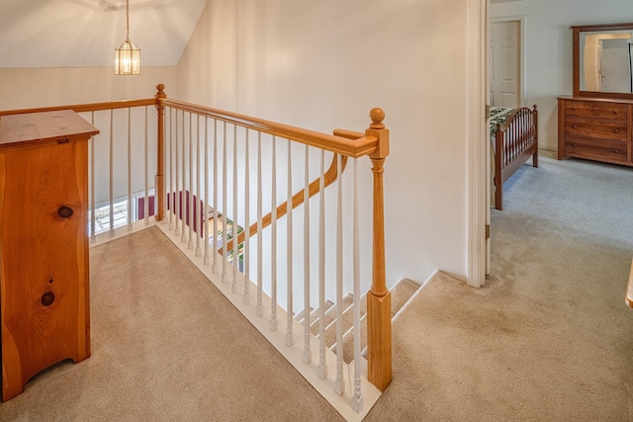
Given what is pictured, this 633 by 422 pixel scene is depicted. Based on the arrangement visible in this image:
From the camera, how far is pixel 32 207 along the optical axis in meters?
1.41

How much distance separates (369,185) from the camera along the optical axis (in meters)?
2.77

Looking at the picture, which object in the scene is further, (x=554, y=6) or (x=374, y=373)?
(x=554, y=6)

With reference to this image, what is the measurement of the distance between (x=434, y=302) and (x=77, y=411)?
1643mm

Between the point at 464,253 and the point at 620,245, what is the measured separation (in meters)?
1.28

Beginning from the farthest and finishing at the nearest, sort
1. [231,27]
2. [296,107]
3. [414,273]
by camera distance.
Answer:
[231,27] > [296,107] > [414,273]

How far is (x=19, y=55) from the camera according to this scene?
4.09m

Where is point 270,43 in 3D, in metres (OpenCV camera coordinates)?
(-0.41, -1.47, 3.55)

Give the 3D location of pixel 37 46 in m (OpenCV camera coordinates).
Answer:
(-2.83, -1.66, 4.08)

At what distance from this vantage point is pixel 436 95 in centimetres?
227

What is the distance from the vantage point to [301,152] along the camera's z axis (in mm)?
3350

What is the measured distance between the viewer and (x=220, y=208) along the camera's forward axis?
16.6ft

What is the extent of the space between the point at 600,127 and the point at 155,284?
507 centimetres

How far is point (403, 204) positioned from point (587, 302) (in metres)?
1.11

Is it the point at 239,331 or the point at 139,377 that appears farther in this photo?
the point at 239,331

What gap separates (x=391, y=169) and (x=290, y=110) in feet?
4.10

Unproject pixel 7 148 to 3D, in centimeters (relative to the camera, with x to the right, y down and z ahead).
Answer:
(-102, -20, 132)

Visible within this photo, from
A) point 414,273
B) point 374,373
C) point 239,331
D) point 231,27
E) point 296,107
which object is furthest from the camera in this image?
point 231,27

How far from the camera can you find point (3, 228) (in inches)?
52.9

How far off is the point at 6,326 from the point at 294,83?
2594 mm

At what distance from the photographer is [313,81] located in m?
3.14

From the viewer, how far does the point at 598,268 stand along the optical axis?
96.0 inches

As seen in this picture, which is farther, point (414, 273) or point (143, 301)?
point (414, 273)
